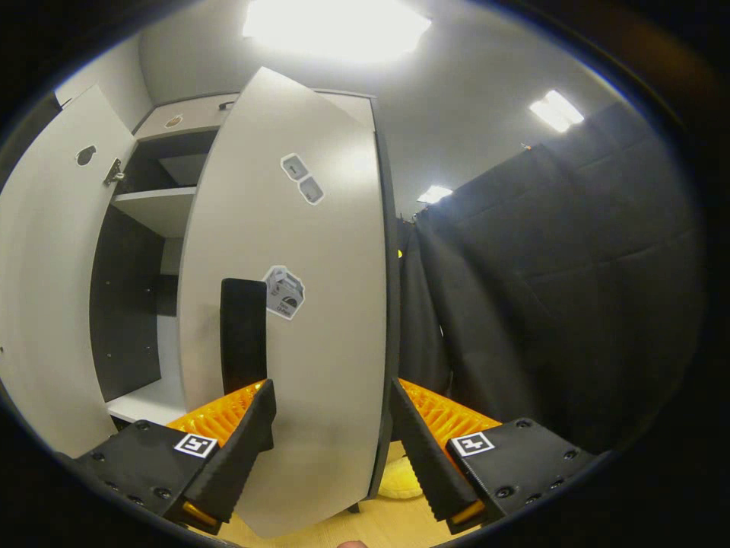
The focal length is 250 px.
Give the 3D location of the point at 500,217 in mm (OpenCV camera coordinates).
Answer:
(581, -268, 891)

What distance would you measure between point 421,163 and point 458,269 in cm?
92.1

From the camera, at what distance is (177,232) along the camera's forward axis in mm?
443

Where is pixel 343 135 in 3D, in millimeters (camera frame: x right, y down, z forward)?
(-27, -263, 345)

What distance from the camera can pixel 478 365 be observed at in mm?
926

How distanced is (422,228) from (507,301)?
2.360 feet

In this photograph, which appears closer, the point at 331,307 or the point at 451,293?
the point at 331,307

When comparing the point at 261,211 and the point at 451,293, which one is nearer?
the point at 261,211

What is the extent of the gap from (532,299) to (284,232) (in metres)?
0.902

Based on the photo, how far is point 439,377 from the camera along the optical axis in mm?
1052

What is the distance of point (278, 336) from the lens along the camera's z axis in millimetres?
254

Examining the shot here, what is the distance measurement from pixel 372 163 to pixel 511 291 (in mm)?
816

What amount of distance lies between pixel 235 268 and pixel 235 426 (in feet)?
0.663

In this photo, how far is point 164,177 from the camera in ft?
1.276

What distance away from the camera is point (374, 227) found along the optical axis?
1.084 feet

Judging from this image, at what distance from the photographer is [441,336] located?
1.127m

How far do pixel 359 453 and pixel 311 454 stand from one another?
70 millimetres

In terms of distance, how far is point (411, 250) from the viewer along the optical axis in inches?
53.33

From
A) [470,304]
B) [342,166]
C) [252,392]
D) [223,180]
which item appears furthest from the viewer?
[470,304]

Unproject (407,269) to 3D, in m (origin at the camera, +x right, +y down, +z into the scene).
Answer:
(0.225, -0.030, 1.277)

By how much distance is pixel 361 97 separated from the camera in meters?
0.393

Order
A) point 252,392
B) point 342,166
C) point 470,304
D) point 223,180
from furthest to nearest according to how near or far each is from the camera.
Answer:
point 470,304 > point 342,166 > point 223,180 > point 252,392
